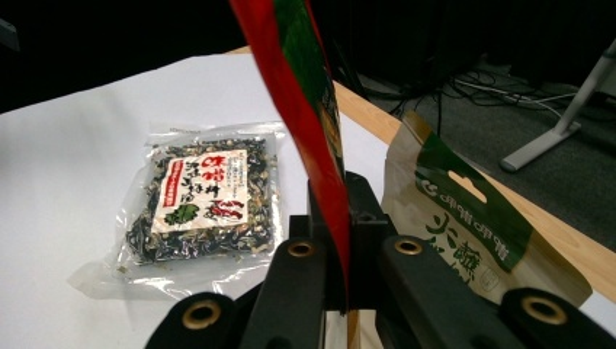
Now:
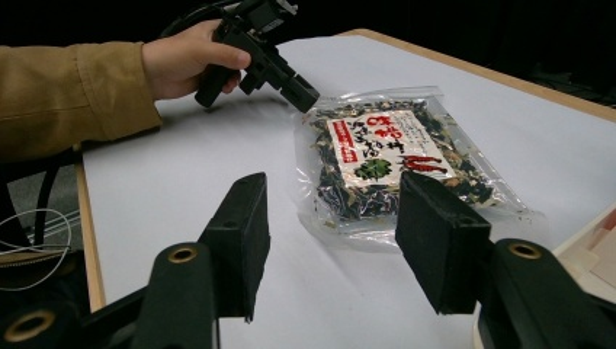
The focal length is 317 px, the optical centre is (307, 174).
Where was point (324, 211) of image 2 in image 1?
[125, 256]
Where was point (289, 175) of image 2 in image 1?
[122, 215]
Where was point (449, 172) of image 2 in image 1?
[243, 217]
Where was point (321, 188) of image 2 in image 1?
[130, 234]
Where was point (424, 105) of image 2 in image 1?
[264, 143]
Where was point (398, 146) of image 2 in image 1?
[215, 190]
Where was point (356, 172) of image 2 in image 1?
[166, 217]
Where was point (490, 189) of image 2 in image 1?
[270, 234]
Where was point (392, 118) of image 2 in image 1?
[226, 158]
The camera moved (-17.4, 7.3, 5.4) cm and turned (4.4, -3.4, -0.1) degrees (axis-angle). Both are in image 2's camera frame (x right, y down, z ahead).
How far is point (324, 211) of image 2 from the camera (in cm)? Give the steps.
Match in image 1: (125, 256)
Lens distortion: small
Without the rotation = (125, 256) rotated by (-4.4, 3.4, 0.1) degrees = (145, 279)
Disparity in x = 145 - 324 = -179 px
Pixels from centre = 145 - 307 = -162 px
Depth = (focal length × move right - pixels from centre × move ahead) / disparity = (317 × (-17.4) - (-162) × 5.4) / (-179) = (-5515.8 - (-874.8)) / (-179) = -4641 / (-179) = 25.9 cm
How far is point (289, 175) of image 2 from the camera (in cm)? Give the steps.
Match in image 1: (122, 215)
Lens distortion: small
Without the rotation = (122, 215) rotated by (-4.4, 3.4, 0.1) degrees = (144, 238)
Disparity in x = 144 - 289 = -145 px
Pixels from centre = 144 - 307 = -163 px
Depth = (focal length × move right - pixels from centre × move ahead) / disparity = (317 × (-17.4) - (-163) × 5.4) / (-145) = (-5515.8 - (-880.2)) / (-145) = -4635.6 / (-145) = 32.0 cm
